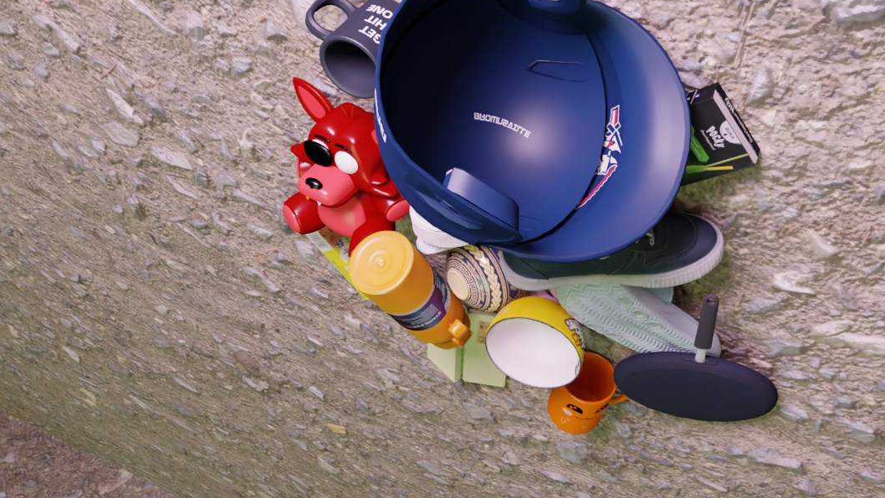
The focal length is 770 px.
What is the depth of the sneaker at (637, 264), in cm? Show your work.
Edges: (510, 284), (721, 231)
True span across the view ~ 21.5 cm
Apparent span = sqrt((721 - 510)**2 + (284 - 231)**2) = 218 px
Depth = focal length * true span / apparent span = 770 * 21.5 / 218 = 75.9 cm
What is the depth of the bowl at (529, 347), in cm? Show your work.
Edges: (485, 342), (583, 342)
True span across the view ~ 11.6 cm
Apparent span = 583 - 485 = 98 px
Depth = focal length * true span / apparent span = 770 * 11.6 / 98 = 91.1 cm
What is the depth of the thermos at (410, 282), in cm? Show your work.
Edges: (359, 242), (462, 346)
True span across the view ~ 17.6 cm
Apparent span = sqrt((462 - 359)**2 + (346 - 242)**2) = 146 px
Depth = focal length * true span / apparent span = 770 * 17.6 / 146 = 92.8 cm
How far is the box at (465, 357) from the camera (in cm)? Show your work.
Edges: (427, 344), (505, 386)
True span across the view ~ 12.8 cm
Apparent span = sqrt((505 - 427)**2 + (386 - 344)**2) = 89 px
Depth = focal length * true span / apparent span = 770 * 12.8 / 89 = 110.7 cm
